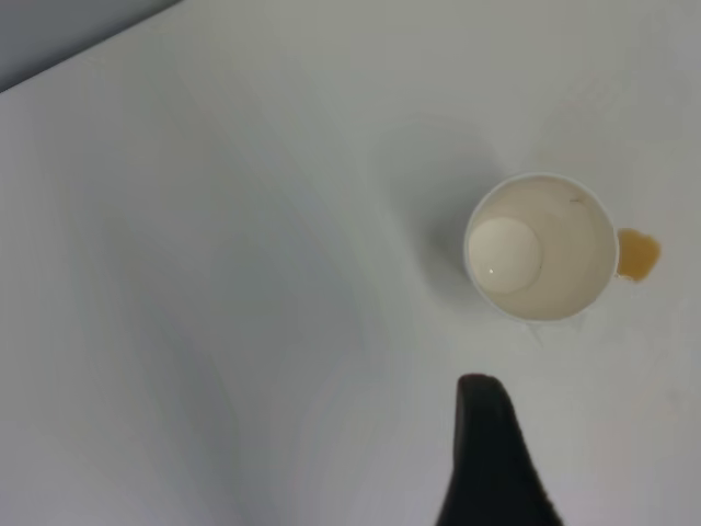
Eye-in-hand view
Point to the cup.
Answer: <543, 247>
